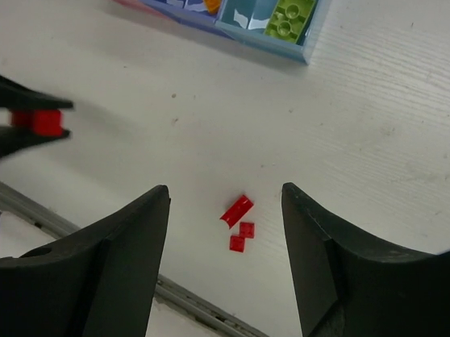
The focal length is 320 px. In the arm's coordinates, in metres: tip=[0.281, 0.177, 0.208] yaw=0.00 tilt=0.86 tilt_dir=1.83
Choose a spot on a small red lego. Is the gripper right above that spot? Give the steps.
Small red lego: pixel (243, 205)
Spot straight below the gripper: (283, 159)
Offset right in the image ≈ -0.042 m
Offset up in the image ≈ -0.049 m
Image right, in the arm's axes = (cos(yaw), sin(yaw)) = (cos(0.00), sin(0.00)) = (1.000, 0.000)
Image up, in the arm's axes = (-sin(yaw), cos(yaw)) = (0.000, 1.000)
Move = offset right × image right + offset up × image up = -0.042 × (1.000, 0.000) + (-0.049) × (0.000, 1.000) = (-0.042, -0.049) m
Target = tip + move = (0.281, 0.177) + (-0.042, -0.049) = (0.239, 0.128) m
Length of the move = √((-0.042)² + (-0.049)²) = 0.065 m
Lined up (within 0.02 m)? 0.065 ≥ 0.02, so no
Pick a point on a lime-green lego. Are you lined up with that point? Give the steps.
Lime-green lego: pixel (294, 7)
Spot straight below the gripper: (283, 159)
Offset right in the image ≈ 0.016 m
Offset up in the image ≈ 0.140 m
Image right, in the arm's axes = (cos(yaw), sin(yaw)) = (cos(0.00), sin(0.00)) = (1.000, 0.000)
Image up, in the arm's axes = (-sin(yaw), cos(yaw)) = (0.000, 1.000)
Move = offset right × image right + offset up × image up = 0.016 × (1.000, 0.000) + 0.140 × (0.000, 1.000) = (0.016, 0.140) m
Target = tip + move = (0.281, 0.177) + (0.016, 0.140) = (0.297, 0.317) m
Length of the move = √(0.016² + 0.140²) = 0.141 m
Lined up (within 0.02 m)? 0.141 ≥ 0.02, so no
